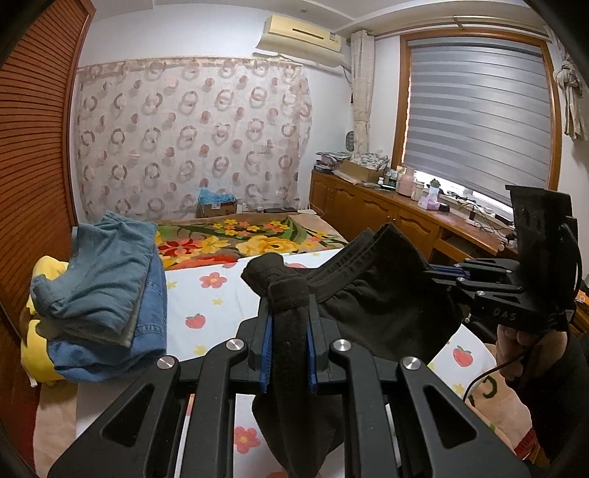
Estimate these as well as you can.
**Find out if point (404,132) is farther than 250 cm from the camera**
No.

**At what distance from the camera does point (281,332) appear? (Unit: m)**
0.089 m.

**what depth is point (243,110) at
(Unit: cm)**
172.6 cm.

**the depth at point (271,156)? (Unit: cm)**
202.9 cm.

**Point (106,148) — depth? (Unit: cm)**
132.6 cm.

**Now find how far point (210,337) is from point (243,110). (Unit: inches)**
78.1 in.

